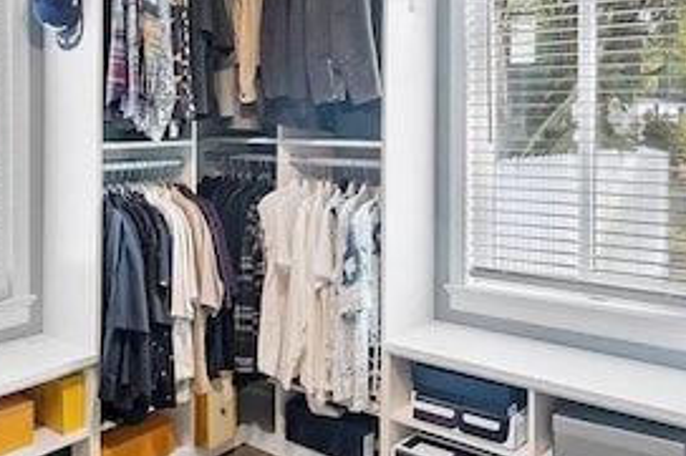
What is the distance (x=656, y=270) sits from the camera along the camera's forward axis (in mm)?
2684

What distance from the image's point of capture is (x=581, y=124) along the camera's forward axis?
280 centimetres

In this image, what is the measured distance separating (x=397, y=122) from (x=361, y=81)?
21 cm

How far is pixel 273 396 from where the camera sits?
11.3 ft

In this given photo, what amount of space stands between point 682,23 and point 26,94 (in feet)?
7.94

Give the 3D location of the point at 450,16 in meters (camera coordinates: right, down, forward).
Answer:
(0.44, -0.87, 3.03)

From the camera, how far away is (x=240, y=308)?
3282mm

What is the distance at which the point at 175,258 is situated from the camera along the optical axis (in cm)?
287

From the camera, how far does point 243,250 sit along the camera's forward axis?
3249 millimetres

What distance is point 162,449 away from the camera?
319 centimetres

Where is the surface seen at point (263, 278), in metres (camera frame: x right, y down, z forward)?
(-0.33, 0.19, 3.23)

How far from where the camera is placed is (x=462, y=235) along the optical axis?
10.3ft

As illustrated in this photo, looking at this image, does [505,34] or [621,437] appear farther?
[505,34]

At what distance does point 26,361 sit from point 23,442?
0.86 feet

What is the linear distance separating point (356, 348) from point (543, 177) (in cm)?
95

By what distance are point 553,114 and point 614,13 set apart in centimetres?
43

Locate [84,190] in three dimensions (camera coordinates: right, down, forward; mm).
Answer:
(-946, -148, 2824)

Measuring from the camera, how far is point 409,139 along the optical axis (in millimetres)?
2959

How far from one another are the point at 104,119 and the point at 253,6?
77 centimetres
